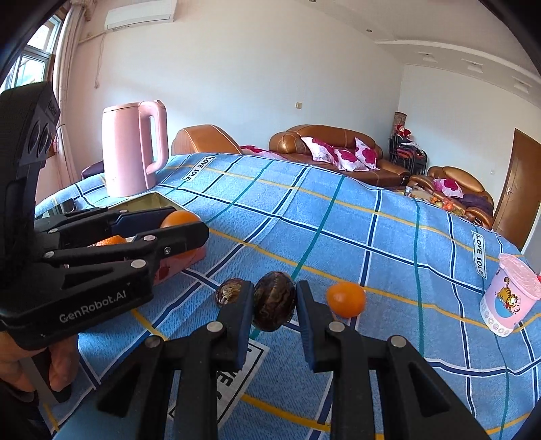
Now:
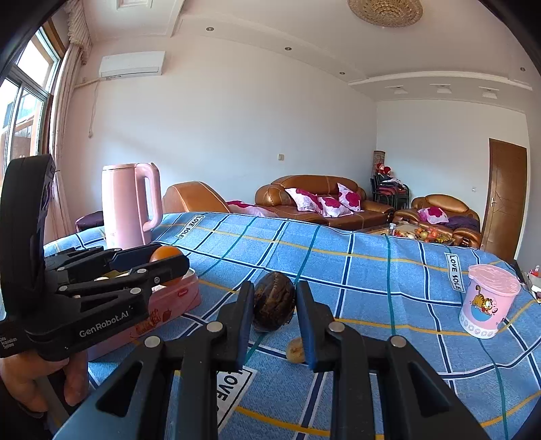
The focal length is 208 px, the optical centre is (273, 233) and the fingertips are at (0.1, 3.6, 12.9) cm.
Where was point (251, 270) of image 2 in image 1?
[266, 219]
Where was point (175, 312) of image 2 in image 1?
[175, 267]
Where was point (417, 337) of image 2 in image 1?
[442, 321]
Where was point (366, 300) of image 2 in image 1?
[392, 268]
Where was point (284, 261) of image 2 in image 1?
[304, 211]
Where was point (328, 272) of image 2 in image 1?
[352, 229]
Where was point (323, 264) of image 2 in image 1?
[347, 219]
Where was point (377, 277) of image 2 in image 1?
[404, 243]
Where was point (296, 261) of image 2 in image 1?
[317, 213]
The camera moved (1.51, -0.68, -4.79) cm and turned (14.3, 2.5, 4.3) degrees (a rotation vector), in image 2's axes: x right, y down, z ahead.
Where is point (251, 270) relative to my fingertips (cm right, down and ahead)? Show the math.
Match in image 1: (266, 219)
Lens distortion: small
Without the rotation = (266, 219) rotated by (-14.3, -2.5, -4.3) degrees = (258, 272)
Parallax in x = 258 - 251 = 7 px, too small to triangulate
Estimated depth ~ 36.1 cm
Right of the camera ~ -3.8 cm
Down from the camera ~ 6.6 cm
From the fingertips = (right, down, depth) - fingertips = (-3.8, 6.6, 36.1) - (0.1, 3.6, 12.9) = (-3.9, 3.0, 23.2) cm
Would the fingertips close on that exact spot? no
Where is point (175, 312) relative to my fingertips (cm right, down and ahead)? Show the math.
Match in image 1: (175, 267)
Lens distortion: too large to triangulate
Estimated depth ~ 23.6 cm
Right of the camera ~ -12.7 cm
Down from the camera ~ 10.3 cm
From the fingertips = (right, down, depth) - fingertips = (-12.7, 10.3, 23.6) - (0.1, 3.6, 12.9) = (-12.8, 6.7, 10.7) cm
Would the fingertips close on that exact spot? no
